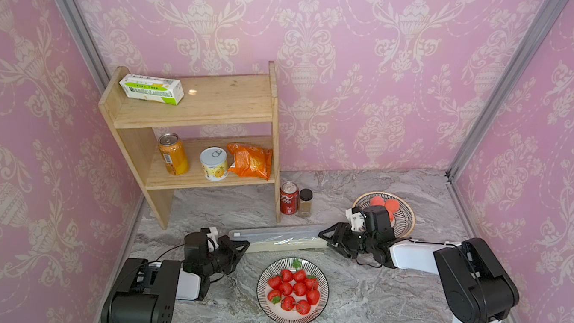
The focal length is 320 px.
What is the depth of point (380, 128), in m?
1.105
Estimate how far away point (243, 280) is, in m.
0.953
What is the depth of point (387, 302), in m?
0.911
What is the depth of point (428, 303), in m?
0.906
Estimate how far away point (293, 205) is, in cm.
105.9
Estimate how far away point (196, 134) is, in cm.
113.1
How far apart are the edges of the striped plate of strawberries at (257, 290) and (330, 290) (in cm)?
20.6
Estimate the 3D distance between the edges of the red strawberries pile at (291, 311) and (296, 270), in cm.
11.5
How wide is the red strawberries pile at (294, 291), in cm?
13.9
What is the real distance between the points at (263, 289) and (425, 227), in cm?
58.7
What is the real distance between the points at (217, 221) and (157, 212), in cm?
19.4
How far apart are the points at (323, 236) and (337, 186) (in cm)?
32.0
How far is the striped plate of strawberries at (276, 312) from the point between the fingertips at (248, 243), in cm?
21.9
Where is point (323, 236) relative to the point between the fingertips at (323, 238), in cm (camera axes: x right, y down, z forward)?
-0.5, -1.2, -3.8
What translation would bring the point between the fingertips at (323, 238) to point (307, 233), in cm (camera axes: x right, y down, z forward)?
-4.8, -1.3, 2.4
